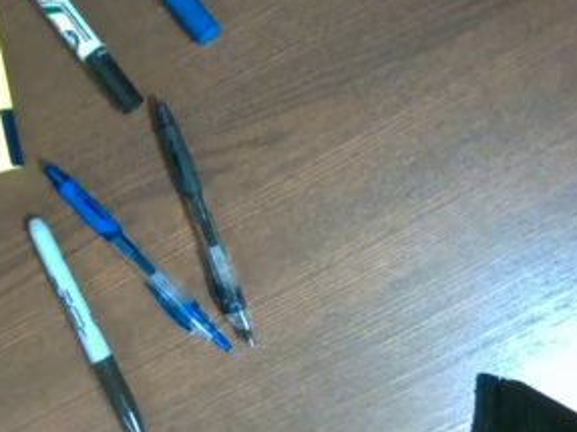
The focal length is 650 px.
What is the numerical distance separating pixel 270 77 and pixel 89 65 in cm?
10.2

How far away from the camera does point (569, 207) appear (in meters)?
0.386

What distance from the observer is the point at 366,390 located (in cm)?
37.5

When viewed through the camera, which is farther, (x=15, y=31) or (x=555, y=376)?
(x=555, y=376)

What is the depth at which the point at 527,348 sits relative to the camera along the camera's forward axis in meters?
0.384

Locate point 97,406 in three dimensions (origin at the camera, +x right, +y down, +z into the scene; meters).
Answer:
(-0.107, 0.107, 0.359)

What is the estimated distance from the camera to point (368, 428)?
375mm

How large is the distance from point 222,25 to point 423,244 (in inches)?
6.49

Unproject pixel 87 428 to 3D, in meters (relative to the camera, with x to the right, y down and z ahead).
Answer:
(-0.113, 0.120, 0.359)

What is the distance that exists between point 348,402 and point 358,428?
0.049ft

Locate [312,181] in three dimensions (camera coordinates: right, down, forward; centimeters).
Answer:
(1.2, -1.9, 37.1)

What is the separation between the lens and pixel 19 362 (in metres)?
0.354

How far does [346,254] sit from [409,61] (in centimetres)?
11.3

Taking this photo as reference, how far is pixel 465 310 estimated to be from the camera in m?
0.380

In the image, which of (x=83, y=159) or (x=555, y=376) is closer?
(x=83, y=159)

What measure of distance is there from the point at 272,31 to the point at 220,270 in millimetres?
138

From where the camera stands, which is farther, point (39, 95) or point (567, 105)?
point (567, 105)

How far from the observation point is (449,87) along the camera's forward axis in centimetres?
37.9

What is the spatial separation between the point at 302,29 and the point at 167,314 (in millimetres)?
177

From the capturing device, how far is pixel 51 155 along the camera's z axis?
0.355 metres

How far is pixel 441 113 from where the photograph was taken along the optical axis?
1.241 ft
